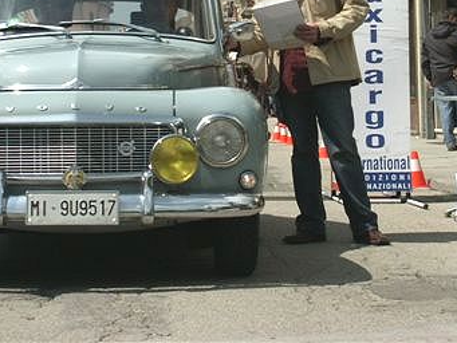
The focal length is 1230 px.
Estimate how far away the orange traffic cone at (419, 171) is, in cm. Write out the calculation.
Opposite edges: (412, 150), (426, 189)
Physical size: about 40.1 cm
Apparent size = sqrt((426 - 412)^2 + (189 - 150)^2) = 41 px
Distance = focal length * physical size / apparent size = 1230 * 40.1 / 41 = 1203.0 cm
